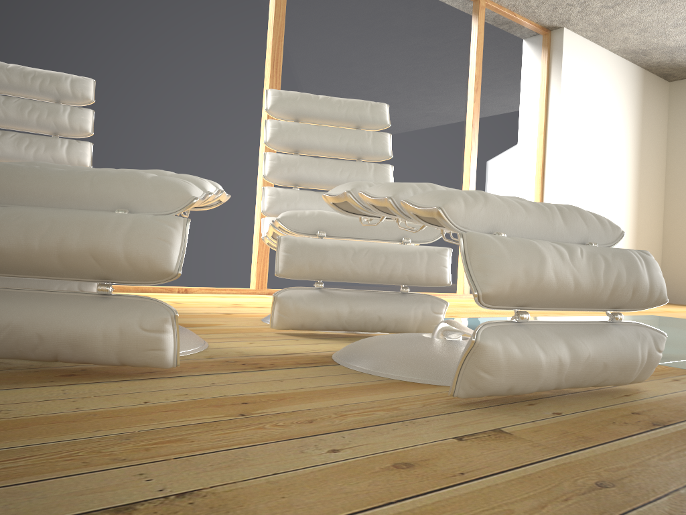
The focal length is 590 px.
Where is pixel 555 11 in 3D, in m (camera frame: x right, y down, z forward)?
(1.79, -1.93, 5.02)

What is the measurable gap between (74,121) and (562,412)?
2.23m

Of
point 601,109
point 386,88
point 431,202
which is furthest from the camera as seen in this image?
point 601,109

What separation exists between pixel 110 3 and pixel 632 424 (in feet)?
10.1

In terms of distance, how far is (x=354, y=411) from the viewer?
0.94m

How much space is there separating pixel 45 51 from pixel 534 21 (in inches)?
160

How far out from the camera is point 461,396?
102 centimetres

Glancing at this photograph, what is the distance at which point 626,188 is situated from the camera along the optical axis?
6054mm

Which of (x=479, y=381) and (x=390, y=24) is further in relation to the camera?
(x=390, y=24)

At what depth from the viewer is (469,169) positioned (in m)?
4.76

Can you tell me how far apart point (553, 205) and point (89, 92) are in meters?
2.09

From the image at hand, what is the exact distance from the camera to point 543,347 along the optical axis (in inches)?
41.5

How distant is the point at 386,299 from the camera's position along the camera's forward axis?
187 cm

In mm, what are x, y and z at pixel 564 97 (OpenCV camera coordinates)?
(1991, -1277, 5340)

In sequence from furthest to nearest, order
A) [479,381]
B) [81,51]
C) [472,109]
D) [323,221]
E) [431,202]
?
1. [472,109]
2. [81,51]
3. [323,221]
4. [431,202]
5. [479,381]

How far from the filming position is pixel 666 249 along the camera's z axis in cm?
651

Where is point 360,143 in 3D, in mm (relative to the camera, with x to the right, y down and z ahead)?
(74, -413, 2564)

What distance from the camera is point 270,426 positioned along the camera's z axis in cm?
83

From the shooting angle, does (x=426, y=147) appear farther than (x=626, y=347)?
Yes

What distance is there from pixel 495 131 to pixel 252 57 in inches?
91.1

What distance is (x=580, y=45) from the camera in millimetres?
5496

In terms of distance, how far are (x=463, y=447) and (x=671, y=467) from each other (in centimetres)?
26

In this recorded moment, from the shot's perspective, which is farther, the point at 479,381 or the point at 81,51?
the point at 81,51
